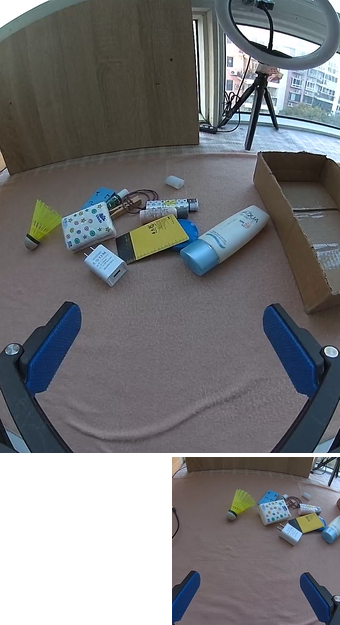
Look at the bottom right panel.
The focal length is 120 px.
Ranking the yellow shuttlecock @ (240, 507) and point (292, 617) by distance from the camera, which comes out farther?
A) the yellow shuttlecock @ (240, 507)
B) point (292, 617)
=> A
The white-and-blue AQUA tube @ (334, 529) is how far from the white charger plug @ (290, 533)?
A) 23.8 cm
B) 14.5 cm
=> B
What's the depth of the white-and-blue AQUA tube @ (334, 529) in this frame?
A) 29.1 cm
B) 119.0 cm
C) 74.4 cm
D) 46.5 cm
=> A
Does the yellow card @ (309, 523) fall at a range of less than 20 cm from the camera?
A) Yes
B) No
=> B
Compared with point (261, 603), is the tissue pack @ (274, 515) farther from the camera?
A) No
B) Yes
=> B
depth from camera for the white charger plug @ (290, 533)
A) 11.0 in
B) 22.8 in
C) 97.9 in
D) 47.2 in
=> A
